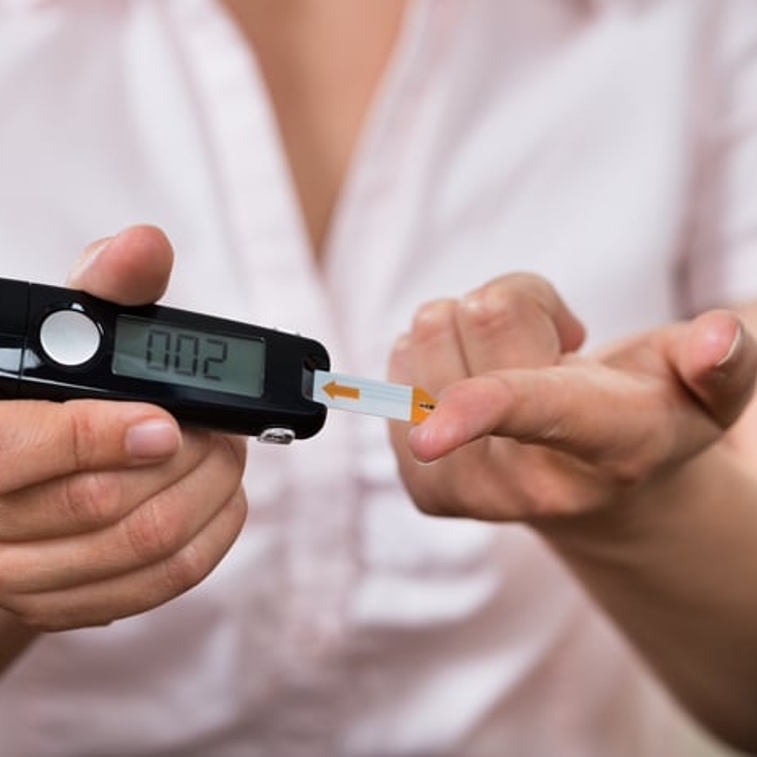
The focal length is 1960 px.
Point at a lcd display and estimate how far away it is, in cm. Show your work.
Pixel: (188, 357)
Edges: (117, 344), (265, 372)
Size in pixels = √((265 − 117)² + (372 − 344)²) = 151 px
True size ≈ 3.6 cm
Distance = focal length × true size ÷ size in pixels = 1960 × 3.6 ÷ 151 = 46.7 cm
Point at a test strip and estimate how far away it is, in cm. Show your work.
Pixel: (372, 396)
Edges: (313, 386), (435, 407)
Size in pixels = √((435 − 313)² + (407 − 386)²) = 124 px
True size ≈ 3.1 cm
Distance = focal length × true size ÷ size in pixels = 1960 × 3.1 ÷ 124 = 49.0 cm
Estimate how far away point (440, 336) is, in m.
0.52
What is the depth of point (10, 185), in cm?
63.9
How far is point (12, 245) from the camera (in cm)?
62.9
